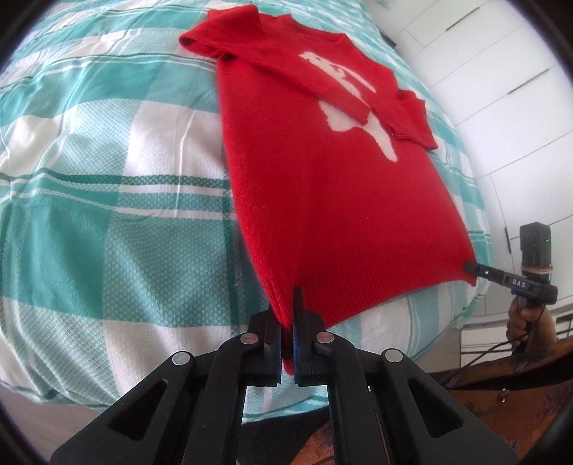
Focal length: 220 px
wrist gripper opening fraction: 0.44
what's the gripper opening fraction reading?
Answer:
0.44
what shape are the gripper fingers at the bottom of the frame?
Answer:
long, narrow and tapered
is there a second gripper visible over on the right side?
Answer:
Yes, there's another black gripper on the right.
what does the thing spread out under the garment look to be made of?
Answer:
It looks like soft woven or quilted fabric.
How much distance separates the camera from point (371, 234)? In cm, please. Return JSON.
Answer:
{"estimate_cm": 18.5}
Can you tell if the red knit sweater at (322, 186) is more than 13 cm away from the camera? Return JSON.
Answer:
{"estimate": true}
